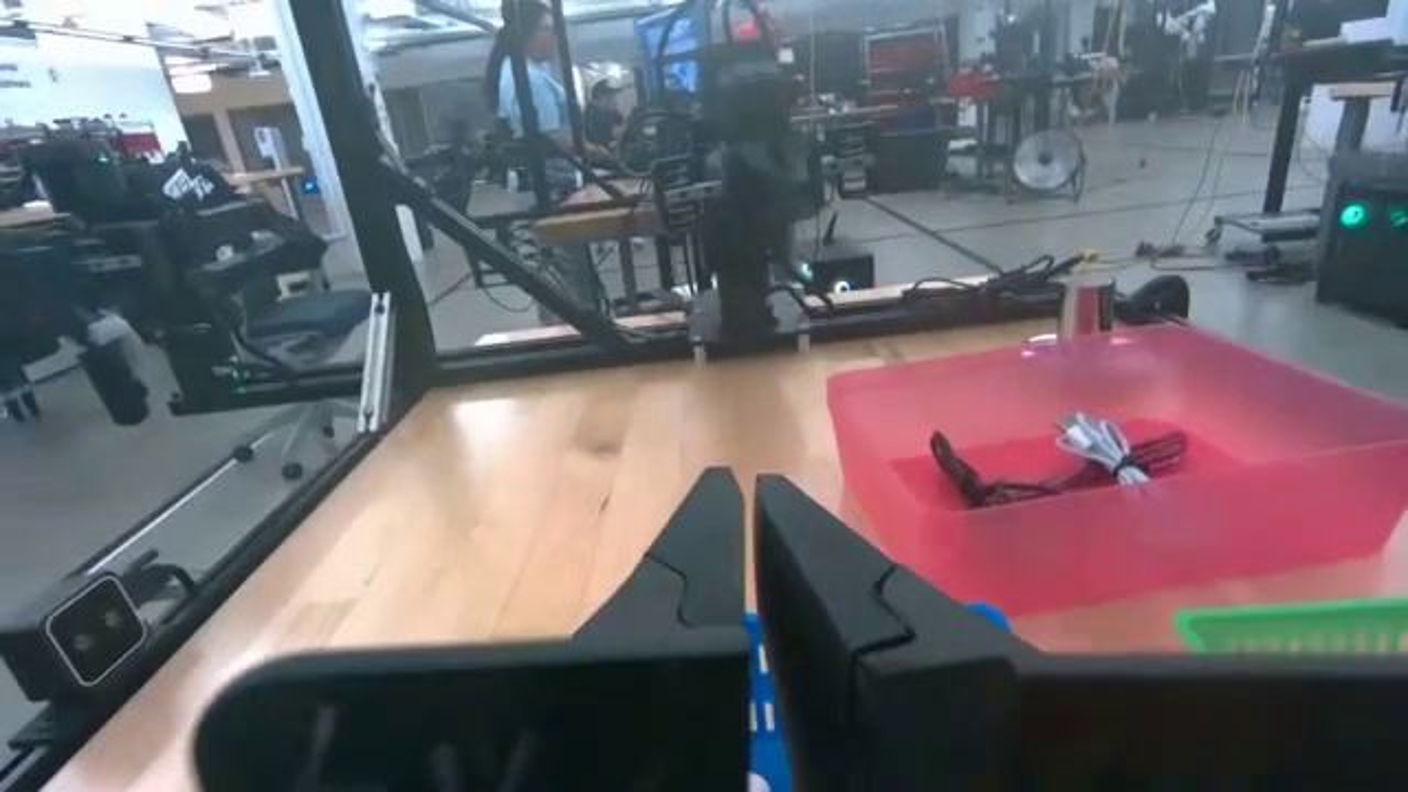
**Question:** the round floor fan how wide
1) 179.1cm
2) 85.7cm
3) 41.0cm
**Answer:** 3) 41.0cm

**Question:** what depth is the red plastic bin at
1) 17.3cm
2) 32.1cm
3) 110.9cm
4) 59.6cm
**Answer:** 2) 32.1cm

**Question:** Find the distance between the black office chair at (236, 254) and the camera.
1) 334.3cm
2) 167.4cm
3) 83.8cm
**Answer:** 3) 83.8cm

